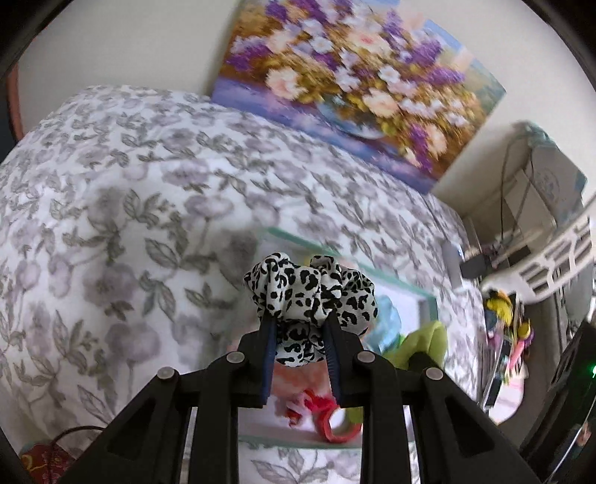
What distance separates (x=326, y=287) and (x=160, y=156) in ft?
1.12

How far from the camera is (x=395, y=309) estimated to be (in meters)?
0.28

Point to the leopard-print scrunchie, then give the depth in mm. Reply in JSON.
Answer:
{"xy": [309, 293], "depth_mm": 113}

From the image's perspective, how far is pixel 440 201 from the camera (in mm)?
565

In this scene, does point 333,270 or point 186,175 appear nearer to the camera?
point 333,270

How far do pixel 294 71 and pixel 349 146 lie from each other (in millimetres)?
212

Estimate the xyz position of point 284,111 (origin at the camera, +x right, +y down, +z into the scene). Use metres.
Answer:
(-0.028, -0.312, 0.424)

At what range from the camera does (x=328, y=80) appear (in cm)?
35.9

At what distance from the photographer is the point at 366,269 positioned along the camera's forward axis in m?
0.30

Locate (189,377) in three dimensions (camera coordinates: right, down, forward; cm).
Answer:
(-4.0, 4.5, 6.9)

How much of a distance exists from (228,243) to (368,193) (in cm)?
29.3

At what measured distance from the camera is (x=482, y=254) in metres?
0.34

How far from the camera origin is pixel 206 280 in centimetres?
24.2

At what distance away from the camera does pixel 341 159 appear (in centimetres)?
45.4

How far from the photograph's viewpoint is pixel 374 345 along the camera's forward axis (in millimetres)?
234

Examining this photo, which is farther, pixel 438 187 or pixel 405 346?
pixel 438 187

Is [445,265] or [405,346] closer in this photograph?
[405,346]

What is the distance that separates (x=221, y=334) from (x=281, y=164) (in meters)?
0.28
